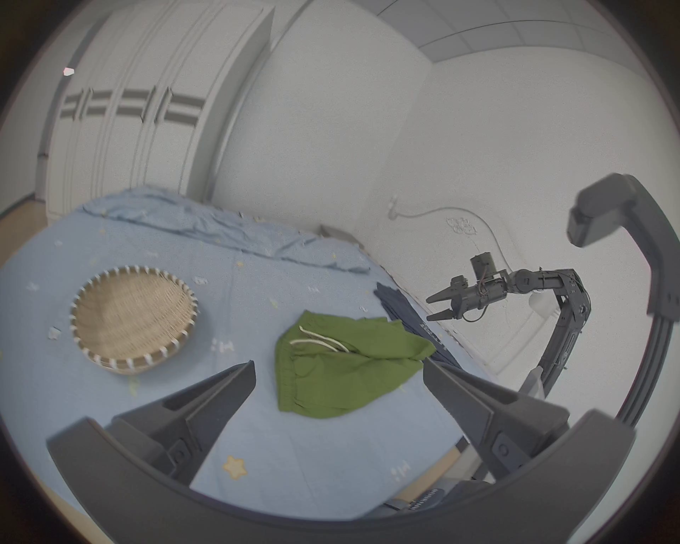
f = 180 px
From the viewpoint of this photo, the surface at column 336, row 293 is 79.3 centimeters away.
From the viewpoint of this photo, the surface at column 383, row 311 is 82.9 centimeters away.
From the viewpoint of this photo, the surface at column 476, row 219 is 88.3 centimeters away.
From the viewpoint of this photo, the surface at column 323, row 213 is 191.1 centimeters away.
